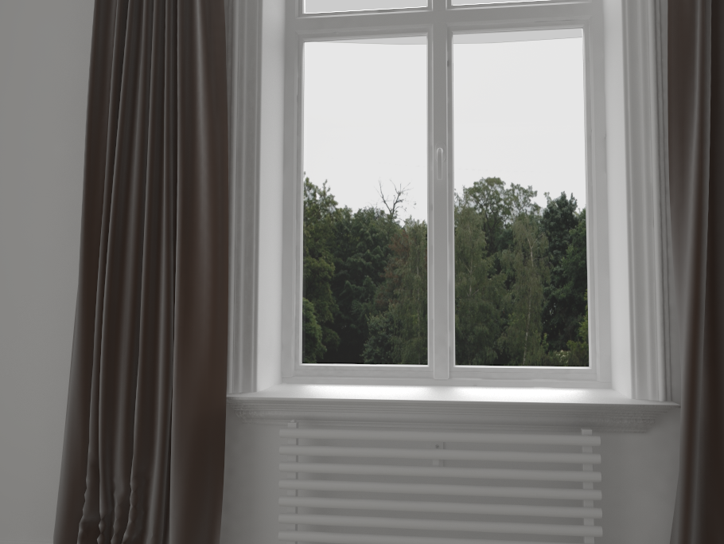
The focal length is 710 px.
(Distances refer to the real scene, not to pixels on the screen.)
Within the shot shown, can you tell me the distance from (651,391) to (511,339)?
53 cm

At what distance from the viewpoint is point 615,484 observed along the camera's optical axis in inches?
78.1

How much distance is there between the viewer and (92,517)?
211cm

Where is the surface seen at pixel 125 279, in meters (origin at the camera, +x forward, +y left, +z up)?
(2.11, 0.70, -0.02)

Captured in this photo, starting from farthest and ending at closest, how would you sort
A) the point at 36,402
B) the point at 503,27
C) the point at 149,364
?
the point at 503,27
the point at 36,402
the point at 149,364

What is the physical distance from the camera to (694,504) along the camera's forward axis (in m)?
1.81

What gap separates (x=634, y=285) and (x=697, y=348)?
28 cm

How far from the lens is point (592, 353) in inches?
92.1

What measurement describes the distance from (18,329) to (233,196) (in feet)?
2.70

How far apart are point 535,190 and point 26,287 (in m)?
1.71

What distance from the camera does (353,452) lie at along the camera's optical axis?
1.99 m

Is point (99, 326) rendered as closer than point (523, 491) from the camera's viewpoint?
No

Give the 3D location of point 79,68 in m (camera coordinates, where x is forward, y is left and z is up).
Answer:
(2.30, 0.92, 0.66)

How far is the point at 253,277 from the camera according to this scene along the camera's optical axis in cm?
220

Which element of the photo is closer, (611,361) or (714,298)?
(714,298)

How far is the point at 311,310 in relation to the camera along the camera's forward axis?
2.51 metres

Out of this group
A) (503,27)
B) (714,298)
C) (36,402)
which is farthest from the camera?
(503,27)

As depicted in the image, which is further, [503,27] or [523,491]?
[503,27]

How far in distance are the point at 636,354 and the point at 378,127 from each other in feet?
3.79

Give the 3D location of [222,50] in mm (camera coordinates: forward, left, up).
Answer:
(2124, 421, 667)

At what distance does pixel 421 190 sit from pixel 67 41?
128 centimetres

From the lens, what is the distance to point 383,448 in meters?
1.98

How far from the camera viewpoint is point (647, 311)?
2007mm
